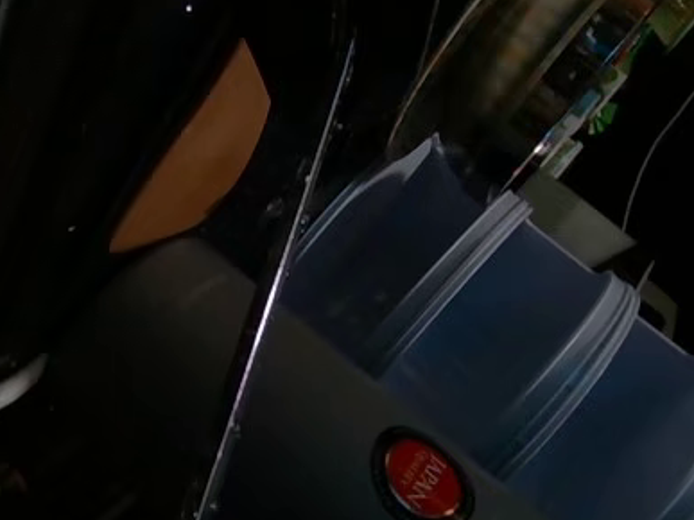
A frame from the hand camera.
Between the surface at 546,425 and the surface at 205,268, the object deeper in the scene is the surface at 546,425.
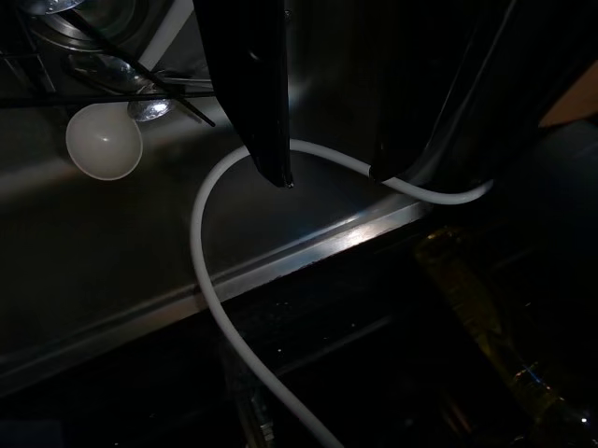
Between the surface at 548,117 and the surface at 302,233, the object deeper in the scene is the surface at 302,233.
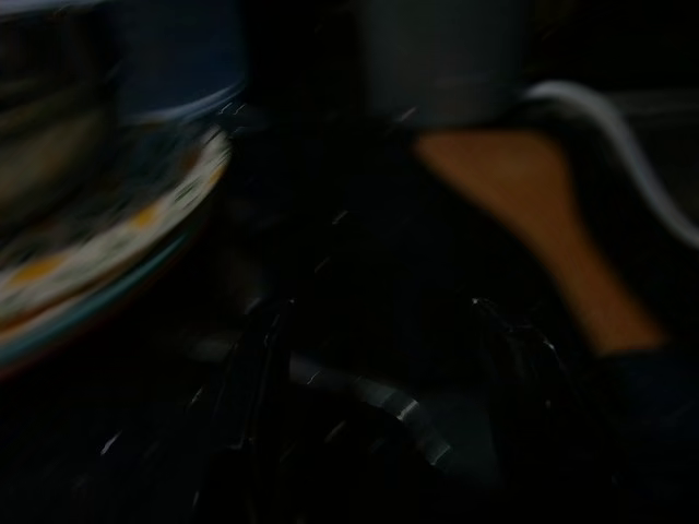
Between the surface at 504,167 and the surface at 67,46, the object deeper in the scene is the surface at 504,167.
